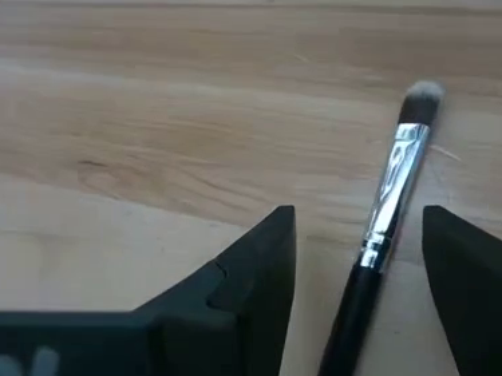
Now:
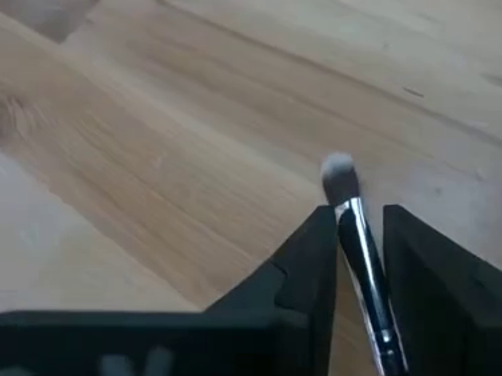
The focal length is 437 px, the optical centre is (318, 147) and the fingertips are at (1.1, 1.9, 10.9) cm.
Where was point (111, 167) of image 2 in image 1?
out of view
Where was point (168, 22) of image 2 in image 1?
[6, 13]
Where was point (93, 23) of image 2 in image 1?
out of view
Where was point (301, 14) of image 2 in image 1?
out of view
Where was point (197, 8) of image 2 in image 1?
out of view
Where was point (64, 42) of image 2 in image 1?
out of view
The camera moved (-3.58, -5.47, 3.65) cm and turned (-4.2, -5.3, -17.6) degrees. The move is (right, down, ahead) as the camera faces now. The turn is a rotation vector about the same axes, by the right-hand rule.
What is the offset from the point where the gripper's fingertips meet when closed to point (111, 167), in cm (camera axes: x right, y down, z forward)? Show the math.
Match in image 1: out of view, so can't triangulate
Estimated depth ≈ 11.0 cm
Right of the camera = (x − centre x) × depth / focal length = (111 − 318) × 11.0 / 437 = -5.2 cm
Down from the camera = (y − centre y) × depth / focal length = (167 − 147) × 11.0 / 437 = 0.5 cm
Offset = (right, down, depth) − fingertips = (-5.2, 0.5, 11.0) − (1.1, 1.9, 10.9) = (-6.3, -1.4, 0.1) cm
Between the fingers? no
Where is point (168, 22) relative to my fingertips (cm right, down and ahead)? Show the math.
Match in image 1: (6, 13)
Lens distortion: small
Without the rotation = (6, 13) rotated by (4.2, 5.3, 17.6) degrees = (111, -95)
Disparity in y = -95 − 22 = -117 px
Pixels from centre = -95 − 147 = -242 px
Depth = (focal length × move down − pixels from centre × move ahead) / disparity = (437 × (-5.47) − (-242) × 3.65) / (-117) = (-2390.39 − (-883.3)) / (-117) = -1507.09 / (-117) = 12.9 cm
Right of the camera = (x − centre x) × depth / focal length = (168 − 318) × 12.9 / 437 = -4.4 cm
Down from the camera = (y − centre y) × depth / focal length = (22 − 147) × 12.9 / 437 = -3.7 cm
Offset = (right, down, depth) − fingertips = (-4.4, -3.7, 12.9) − (1.1, 1.9, 10.9) = (-5.5, -5.6, 2.0) cm
Between the fingers? no
